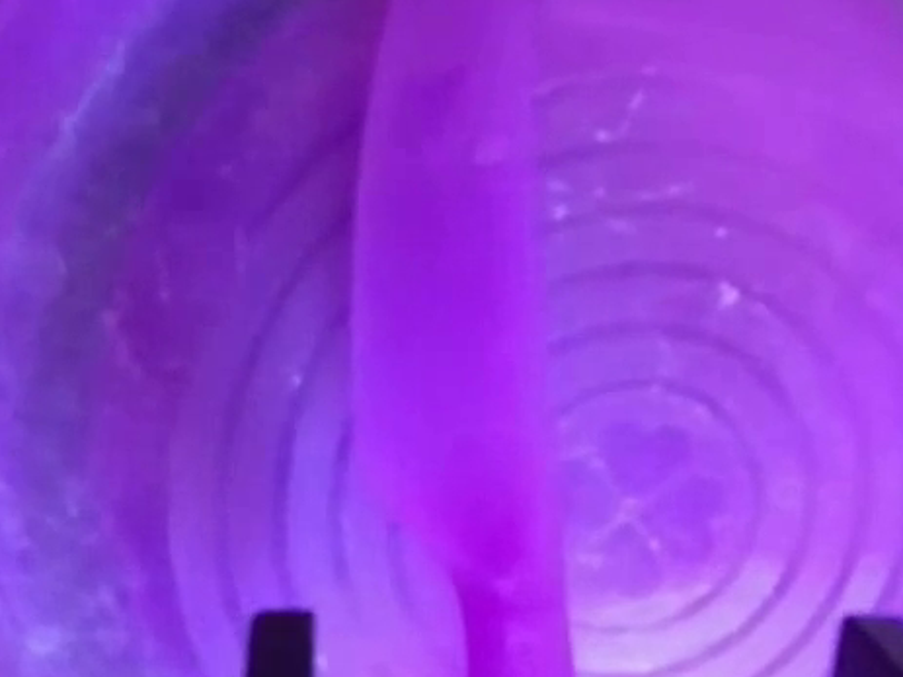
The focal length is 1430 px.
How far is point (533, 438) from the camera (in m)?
0.16
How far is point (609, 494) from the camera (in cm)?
17.6
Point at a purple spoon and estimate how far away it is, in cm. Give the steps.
Position in the image: (457, 438)
Edges: (355, 430), (548, 416)
Size in the image = sqrt((548 - 355)^2 + (430 - 416)^2) = 194 px
True size: about 2.2 cm
Distance from the camera = focal length * true size / size in the image = 1430 * 2.2 / 194 = 16.2 cm
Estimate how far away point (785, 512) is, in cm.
17.9
